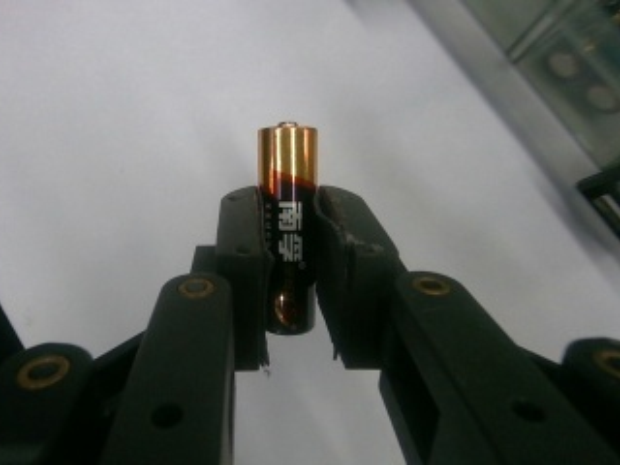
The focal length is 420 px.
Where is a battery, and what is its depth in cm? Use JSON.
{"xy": [287, 140], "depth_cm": 8.8}
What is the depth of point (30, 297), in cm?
15.9
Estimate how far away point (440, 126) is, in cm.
14.4
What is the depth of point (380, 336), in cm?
7.8
